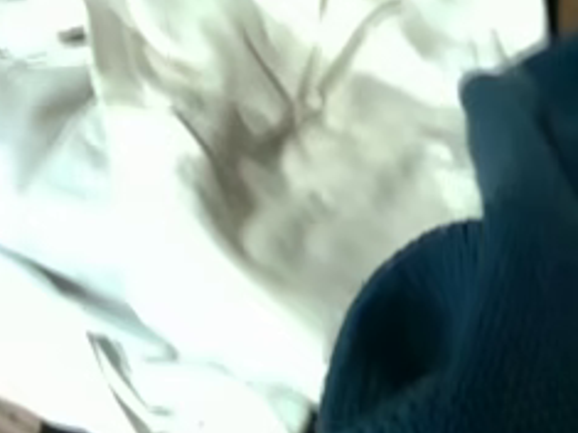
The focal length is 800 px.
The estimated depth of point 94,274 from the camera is 25.9 cm.
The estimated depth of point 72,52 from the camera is 29.7 cm.
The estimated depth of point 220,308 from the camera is 22.1 cm.
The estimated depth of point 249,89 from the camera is 26.7 cm.
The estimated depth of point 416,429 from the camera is 7.8 cm.
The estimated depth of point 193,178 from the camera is 22.5 cm.
